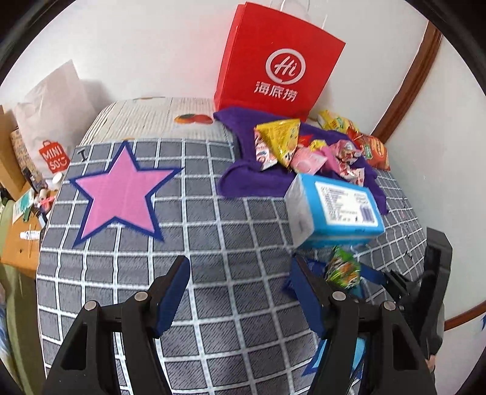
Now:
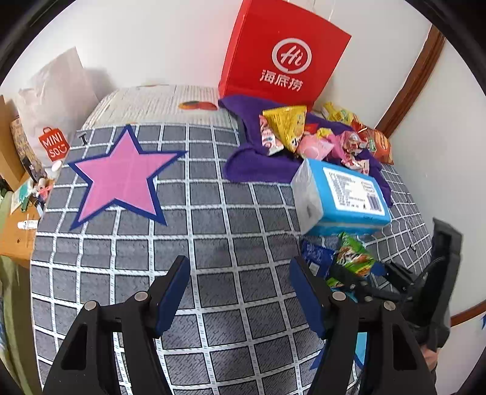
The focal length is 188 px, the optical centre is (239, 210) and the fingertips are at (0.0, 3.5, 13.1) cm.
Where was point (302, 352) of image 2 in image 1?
[294, 359]
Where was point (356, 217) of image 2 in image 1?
[347, 230]
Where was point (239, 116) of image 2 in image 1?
[234, 131]
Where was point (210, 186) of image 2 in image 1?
[205, 203]
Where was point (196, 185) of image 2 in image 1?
[192, 202]
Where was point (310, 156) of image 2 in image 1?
[303, 171]
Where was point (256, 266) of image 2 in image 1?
[250, 280]
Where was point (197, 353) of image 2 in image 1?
[195, 361]
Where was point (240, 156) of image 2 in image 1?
[234, 173]
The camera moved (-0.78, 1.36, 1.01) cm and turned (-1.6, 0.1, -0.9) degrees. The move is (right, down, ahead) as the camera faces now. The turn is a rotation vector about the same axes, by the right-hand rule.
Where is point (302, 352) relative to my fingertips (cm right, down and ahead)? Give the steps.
Same point in image 1: (294, 359)
Lens distortion: too large to triangulate
Depth ≈ 14.7 cm
Right of the camera ≈ 6.7 cm
Down from the camera ≈ 14.9 cm
From the fingertips = (right, down, depth) − fingertips = (6.7, 14.9, 14.7) − (0.0, 3.5, 13.1) = (6.7, 11.4, 1.6) cm
Between the fingers? no
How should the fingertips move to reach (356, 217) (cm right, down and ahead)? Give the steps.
Same point in image 1: (347, 230)
Lens distortion: too large to triangulate
Depth ≈ 20.2 cm
Right of the camera ≈ 14.7 cm
Down from the camera ≈ 0.8 cm
From the fingertips = (right, down, depth) − fingertips = (14.7, 0.8, 20.2) − (0.0, 3.5, 13.1) = (14.7, -2.7, 7.1) cm
Between the fingers? no
